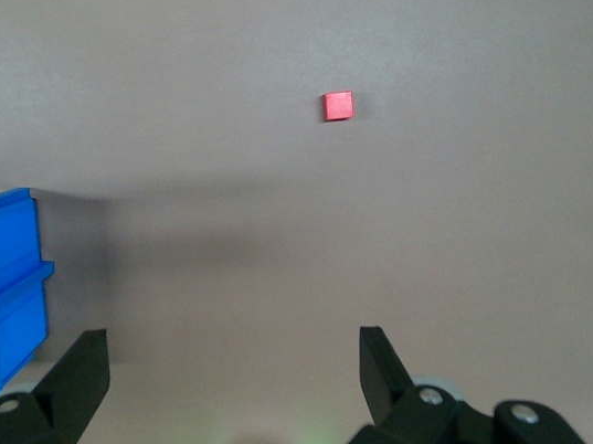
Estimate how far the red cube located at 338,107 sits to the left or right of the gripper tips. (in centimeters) right 11.4 cm
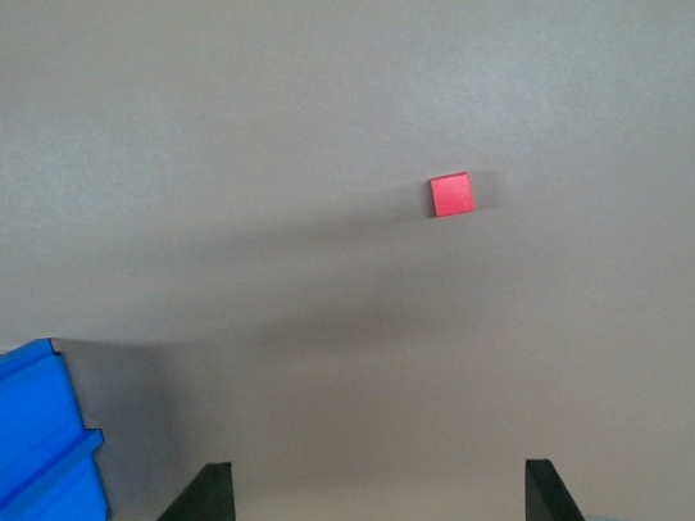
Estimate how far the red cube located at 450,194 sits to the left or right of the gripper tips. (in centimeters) right 4.8 cm
